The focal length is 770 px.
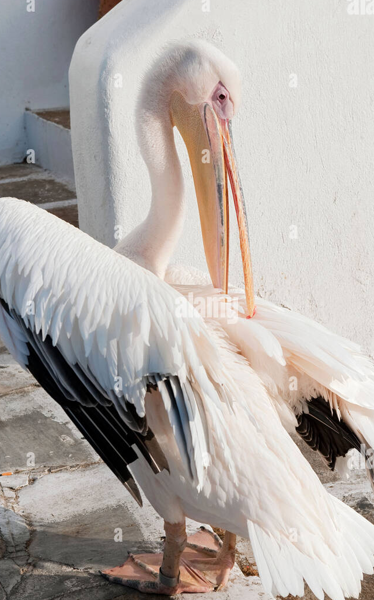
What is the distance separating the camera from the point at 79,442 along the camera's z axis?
137 inches

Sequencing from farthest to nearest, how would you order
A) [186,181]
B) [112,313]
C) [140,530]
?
1. [186,181]
2. [140,530]
3. [112,313]

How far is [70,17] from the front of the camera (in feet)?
25.0

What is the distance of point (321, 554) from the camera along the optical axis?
85.9 inches

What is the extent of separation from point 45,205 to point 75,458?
3107 mm

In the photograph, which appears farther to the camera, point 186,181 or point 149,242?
point 186,181

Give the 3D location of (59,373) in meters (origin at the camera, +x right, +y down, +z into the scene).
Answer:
(-0.37, 0.21, 2.21)

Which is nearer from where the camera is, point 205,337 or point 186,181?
point 205,337

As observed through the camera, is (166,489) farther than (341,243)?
No

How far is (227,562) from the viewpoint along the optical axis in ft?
8.75

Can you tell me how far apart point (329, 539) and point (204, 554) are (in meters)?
0.71

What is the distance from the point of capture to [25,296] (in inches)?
85.3

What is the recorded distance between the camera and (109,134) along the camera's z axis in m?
3.29

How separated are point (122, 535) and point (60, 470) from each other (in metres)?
0.50

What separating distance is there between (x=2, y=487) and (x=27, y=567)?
0.56 m

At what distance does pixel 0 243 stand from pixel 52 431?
1484mm

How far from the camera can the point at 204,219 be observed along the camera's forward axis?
2551 mm

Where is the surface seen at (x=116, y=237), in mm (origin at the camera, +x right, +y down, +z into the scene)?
(-308, -271, 3390)

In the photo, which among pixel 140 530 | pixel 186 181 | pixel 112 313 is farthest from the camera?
pixel 186 181

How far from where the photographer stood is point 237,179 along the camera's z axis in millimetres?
2460

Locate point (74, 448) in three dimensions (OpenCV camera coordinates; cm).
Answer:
(-51, 67, 344)

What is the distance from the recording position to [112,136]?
329cm

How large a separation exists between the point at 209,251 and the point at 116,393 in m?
0.66
